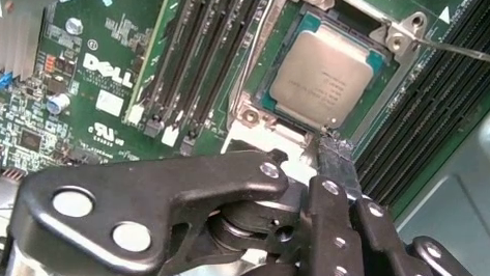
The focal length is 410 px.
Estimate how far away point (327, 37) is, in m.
0.20
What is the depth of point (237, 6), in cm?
19.3
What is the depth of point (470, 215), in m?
0.21
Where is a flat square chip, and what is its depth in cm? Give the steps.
Position in the image: (322, 87)
Edges: (298, 118), (346, 38)
Span in pixels = √((346 - 298)² + (118 - 38)²) = 93 px
Actual span ≈ 4.7 cm
Distance from the camera = focal length · actual span / span in pixels = 410 · 4.7 / 93 = 20.7 cm
